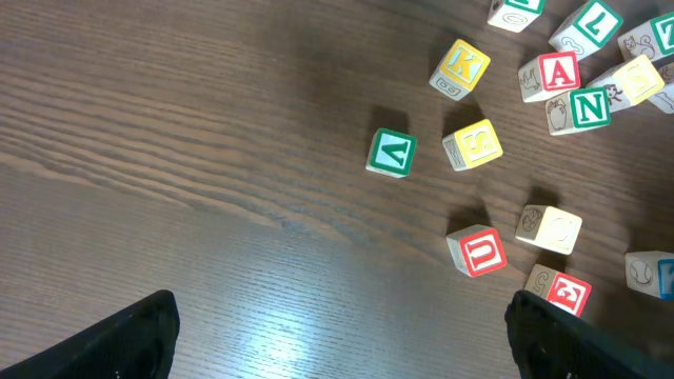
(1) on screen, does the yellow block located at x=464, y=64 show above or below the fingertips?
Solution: In the frame, the yellow block located at x=464, y=64 is above the fingertips.
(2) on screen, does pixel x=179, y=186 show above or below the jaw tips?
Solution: In the 2D image, pixel x=179, y=186 is above the jaw tips.
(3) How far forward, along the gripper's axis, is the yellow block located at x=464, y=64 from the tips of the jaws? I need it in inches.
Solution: Close to 8.1 inches.
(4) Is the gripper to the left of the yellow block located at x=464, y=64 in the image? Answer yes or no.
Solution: Yes
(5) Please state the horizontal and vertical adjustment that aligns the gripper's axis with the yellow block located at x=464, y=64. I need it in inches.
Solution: It's 3.8 inches to the right and 1.7 inches up.
